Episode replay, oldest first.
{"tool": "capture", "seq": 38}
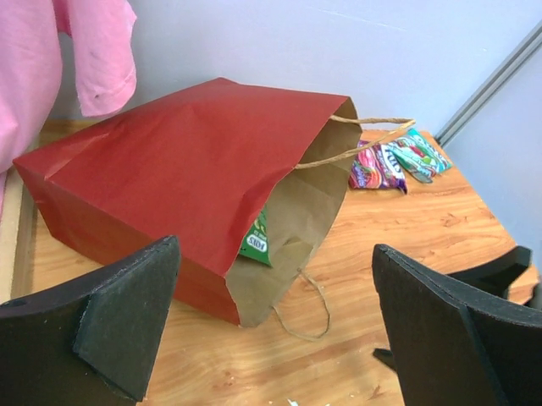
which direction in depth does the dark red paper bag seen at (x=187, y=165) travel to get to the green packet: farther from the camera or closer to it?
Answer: farther
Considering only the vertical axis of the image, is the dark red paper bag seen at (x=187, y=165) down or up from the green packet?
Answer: up
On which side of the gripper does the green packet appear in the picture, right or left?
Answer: left
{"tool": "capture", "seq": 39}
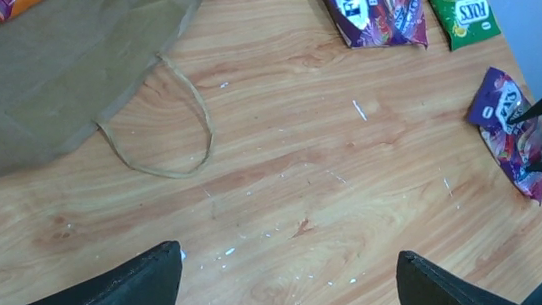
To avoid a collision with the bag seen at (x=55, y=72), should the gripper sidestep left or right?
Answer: right
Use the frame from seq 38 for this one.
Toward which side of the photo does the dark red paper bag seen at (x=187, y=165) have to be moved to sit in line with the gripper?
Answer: right
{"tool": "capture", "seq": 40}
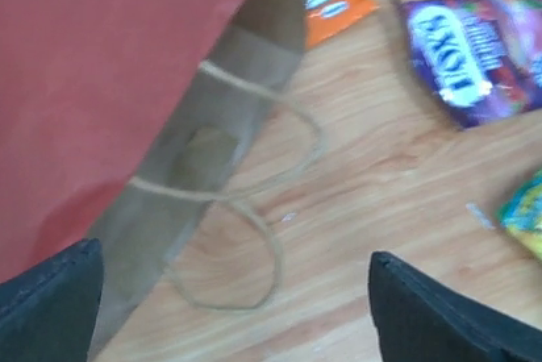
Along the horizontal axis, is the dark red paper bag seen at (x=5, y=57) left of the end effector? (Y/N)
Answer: Y
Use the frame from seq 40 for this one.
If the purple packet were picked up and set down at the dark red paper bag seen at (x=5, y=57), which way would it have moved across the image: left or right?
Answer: left
